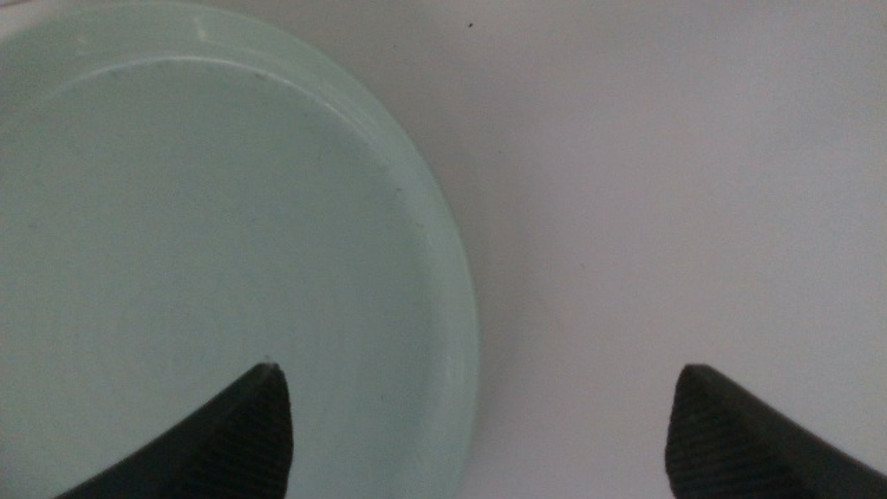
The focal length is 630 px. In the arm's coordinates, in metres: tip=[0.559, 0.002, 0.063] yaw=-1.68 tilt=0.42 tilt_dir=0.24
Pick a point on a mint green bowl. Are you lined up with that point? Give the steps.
Mint green bowl: at (229, 234)
Going straight down, the gripper lands at: (499, 366)
Offset right in the image ≈ -0.082 m
Offset up in the image ≈ 0.037 m
Image right, in the arm's axes = (cos(yaw), sin(yaw)) = (cos(-1.68), sin(-1.68)) = (-0.109, -0.994)
Image up, in the arm's axes = (-sin(yaw), cos(yaw)) = (0.994, -0.109)
Move = offset right × image right + offset up × image up = -0.082 × (-0.109, -0.994) + 0.037 × (0.994, -0.109) = (0.046, 0.077) m
Goal = tip + move = (0.559, 0.002) + (0.046, 0.077) = (0.605, 0.079) m
Distance to move = √(0.046² + 0.077²) = 0.090 m
Lined up (within 0.02 m)? 0.090 ≥ 0.02, so no
